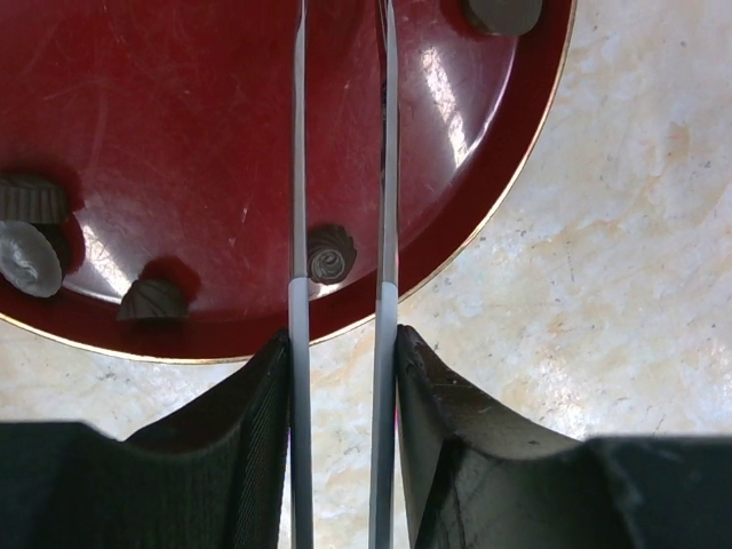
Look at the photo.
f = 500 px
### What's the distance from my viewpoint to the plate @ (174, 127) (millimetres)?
The camera is 209 millimetres from the plate @ (174, 127).

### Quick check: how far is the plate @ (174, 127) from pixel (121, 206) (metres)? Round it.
That's roughly 0.04 metres.

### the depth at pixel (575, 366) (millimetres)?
Somewhere near 297 millimetres.

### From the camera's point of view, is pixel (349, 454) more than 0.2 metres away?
yes

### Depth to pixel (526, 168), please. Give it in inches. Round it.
10 inches from the camera.

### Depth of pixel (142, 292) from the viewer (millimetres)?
It's 210 millimetres away.

